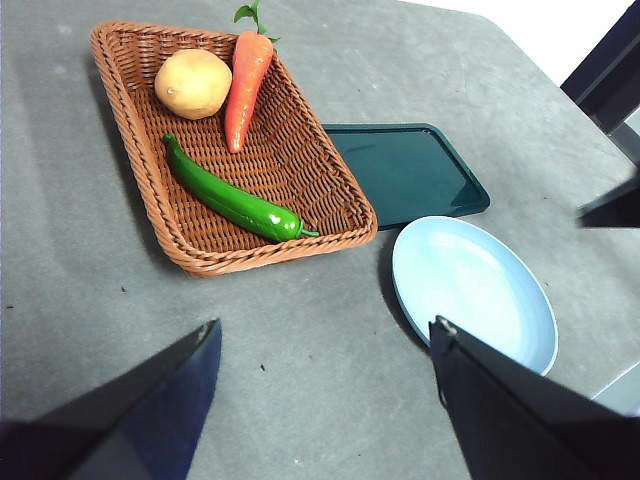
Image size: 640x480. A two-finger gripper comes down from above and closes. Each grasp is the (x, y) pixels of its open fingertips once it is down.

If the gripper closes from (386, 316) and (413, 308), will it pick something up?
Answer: Yes

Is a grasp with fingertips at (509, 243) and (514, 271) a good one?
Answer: No

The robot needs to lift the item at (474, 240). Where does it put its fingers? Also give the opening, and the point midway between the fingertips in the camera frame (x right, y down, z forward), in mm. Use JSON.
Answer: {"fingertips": [[451, 215], [461, 254]], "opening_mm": 59, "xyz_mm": [155, -8, 548]}

